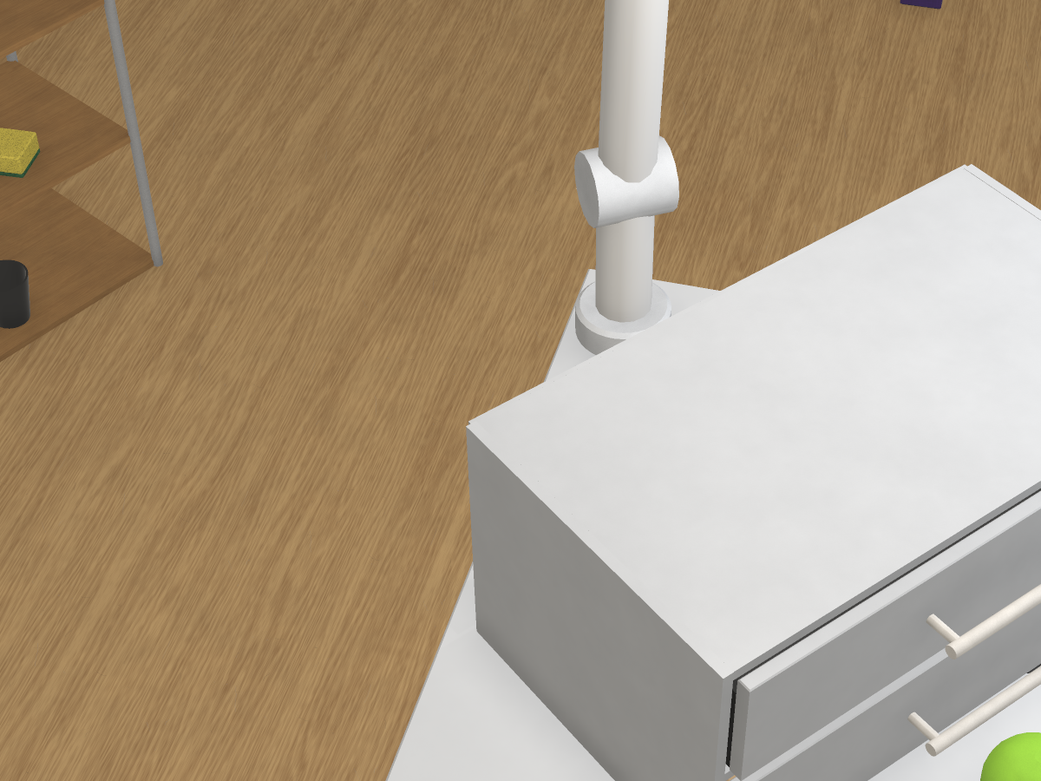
**Question:** What depth would a depth sensor at the camera report for the point at (1018, 356)?
[a] 1.50 m [b] 0.68 m
**Answer:** a

**Question:** Checking: how far is the point at (466, 307) from my camera right now?
[a] 6.61 m [b] 14.28 m [c] 3.06 m [d] 30.85 m
**Answer:** c

**Question:** Where along the depth axis is the point at (443, 84), counting from the camera?
[a] 1.80 m [b] 0.94 m [c] 3.48 m
**Answer:** c

**Question:** Between the point at (651, 446) and the point at (646, 298), what's closest to the camera?
[a] the point at (646, 298) [b] the point at (651, 446)
**Answer:** b

**Question:** How far into the scene is the point at (631, 709), counting from the camera?
[a] 5.82 m [b] 2.88 m [c] 1.42 m [d] 11.77 m
**Answer:** c

**Question:** dist the point at (631, 709) to the point at (646, 298)?
[a] 0.30 m [b] 0.51 m
**Answer:** b

**Question:** Estimate the real-world distance between the point at (357, 358) and the point at (1018, 356).
[a] 3.19 m [b] 1.60 m
**Answer:** b

**Question:** How far back from the lens is the point at (357, 358)?
[a] 1.37 m [b] 2.98 m
**Answer:** b

